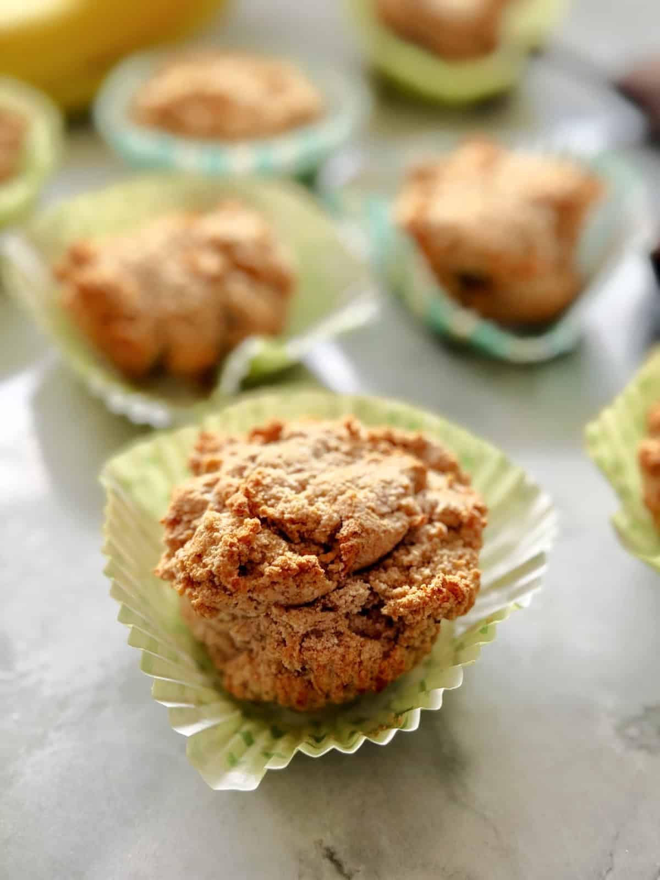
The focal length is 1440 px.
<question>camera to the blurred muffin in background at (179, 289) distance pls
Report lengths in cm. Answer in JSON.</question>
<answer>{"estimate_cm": 38.0}</answer>
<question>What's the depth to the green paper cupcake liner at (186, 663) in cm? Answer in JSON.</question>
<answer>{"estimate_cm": 30.6}</answer>
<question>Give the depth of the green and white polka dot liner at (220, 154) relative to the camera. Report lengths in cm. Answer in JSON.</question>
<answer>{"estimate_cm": 43.2}</answer>
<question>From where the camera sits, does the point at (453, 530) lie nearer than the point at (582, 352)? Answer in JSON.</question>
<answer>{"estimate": true}</answer>
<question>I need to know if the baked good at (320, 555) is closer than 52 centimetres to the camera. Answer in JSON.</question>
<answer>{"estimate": true}</answer>
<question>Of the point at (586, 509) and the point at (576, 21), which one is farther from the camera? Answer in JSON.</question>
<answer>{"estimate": "point at (576, 21)"}</answer>
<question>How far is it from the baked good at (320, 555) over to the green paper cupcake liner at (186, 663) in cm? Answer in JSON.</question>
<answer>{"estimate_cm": 4.0}</answer>
